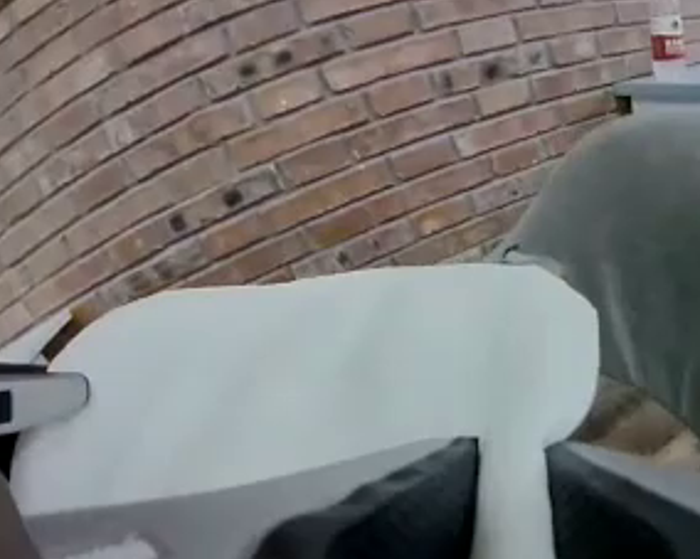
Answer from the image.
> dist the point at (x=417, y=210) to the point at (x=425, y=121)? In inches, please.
approximately 6.5 in
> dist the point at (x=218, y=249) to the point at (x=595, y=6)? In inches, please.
approximately 34.2 in
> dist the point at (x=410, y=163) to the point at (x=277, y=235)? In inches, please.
approximately 10.6 in
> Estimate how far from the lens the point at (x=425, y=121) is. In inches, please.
approximately 24.7 in
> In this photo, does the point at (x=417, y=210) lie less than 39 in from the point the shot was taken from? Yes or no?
yes
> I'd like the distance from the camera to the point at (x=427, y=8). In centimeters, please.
approximately 54.8 cm
